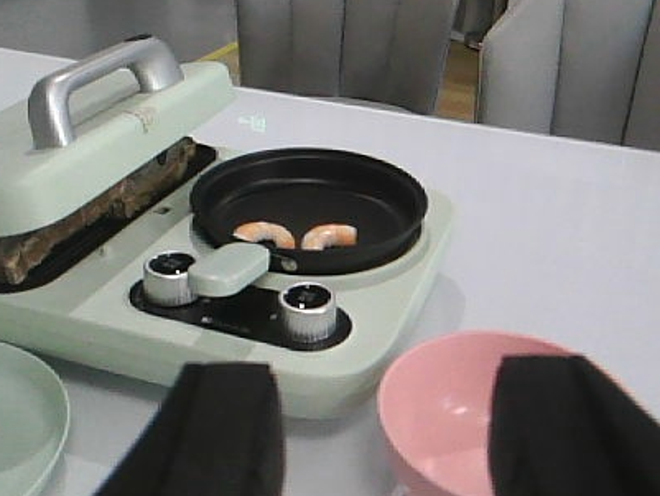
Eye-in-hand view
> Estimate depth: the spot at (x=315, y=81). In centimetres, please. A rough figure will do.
I'd estimate 186 cm.
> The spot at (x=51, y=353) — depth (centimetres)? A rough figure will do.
Estimated at 49 cm.
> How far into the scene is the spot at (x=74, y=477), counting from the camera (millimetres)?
The spot at (x=74, y=477) sits about 439 mm away.
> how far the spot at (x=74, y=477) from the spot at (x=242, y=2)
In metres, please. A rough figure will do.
Straight line: 1.42 m.
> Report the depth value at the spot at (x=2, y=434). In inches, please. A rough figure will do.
About 18 in from the camera.
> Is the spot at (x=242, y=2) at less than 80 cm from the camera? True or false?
false
